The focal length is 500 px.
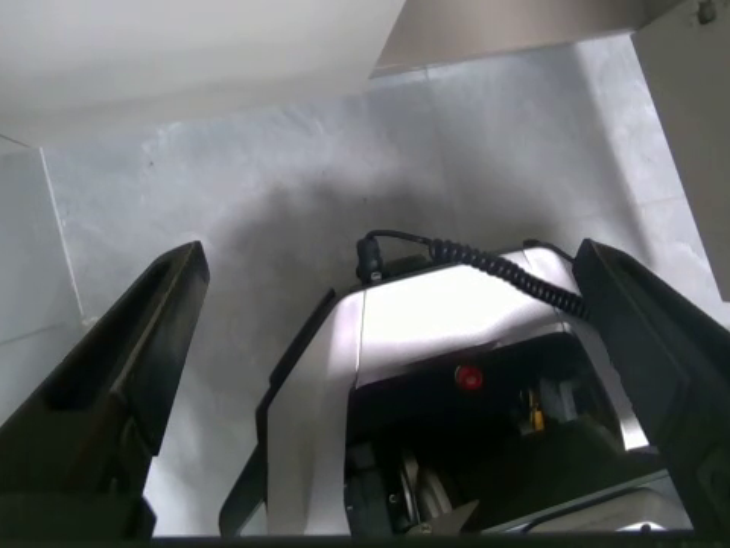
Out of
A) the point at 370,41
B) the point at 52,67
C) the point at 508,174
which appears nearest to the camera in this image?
the point at 52,67

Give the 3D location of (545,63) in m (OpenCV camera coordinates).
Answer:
(0.278, -0.326, 0.772)

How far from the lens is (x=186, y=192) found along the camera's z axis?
69.5 cm

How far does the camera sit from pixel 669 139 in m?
0.683

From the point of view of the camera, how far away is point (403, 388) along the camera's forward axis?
0.519 metres

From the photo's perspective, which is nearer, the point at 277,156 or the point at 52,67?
the point at 52,67

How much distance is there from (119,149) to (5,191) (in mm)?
160

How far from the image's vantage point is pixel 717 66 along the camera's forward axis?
0.577 meters

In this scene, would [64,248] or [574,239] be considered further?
[574,239]

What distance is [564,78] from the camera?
0.779 metres

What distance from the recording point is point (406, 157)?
745 mm

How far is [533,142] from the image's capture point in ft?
2.549

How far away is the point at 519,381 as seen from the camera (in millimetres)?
556

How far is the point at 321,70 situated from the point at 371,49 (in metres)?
0.057

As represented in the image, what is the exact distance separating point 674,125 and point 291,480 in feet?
2.169

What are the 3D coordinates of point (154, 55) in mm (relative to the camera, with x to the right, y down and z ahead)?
(-161, -167, 375)

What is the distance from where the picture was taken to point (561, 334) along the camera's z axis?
0.543 m

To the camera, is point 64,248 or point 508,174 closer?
point 64,248

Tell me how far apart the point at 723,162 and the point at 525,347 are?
35.7 centimetres

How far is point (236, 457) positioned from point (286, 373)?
0.304 metres

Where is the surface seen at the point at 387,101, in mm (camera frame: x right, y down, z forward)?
(31, -254, 733)

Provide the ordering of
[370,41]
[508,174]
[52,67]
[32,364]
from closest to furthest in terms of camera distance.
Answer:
[52,67], [370,41], [32,364], [508,174]

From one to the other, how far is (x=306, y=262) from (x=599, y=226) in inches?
18.64
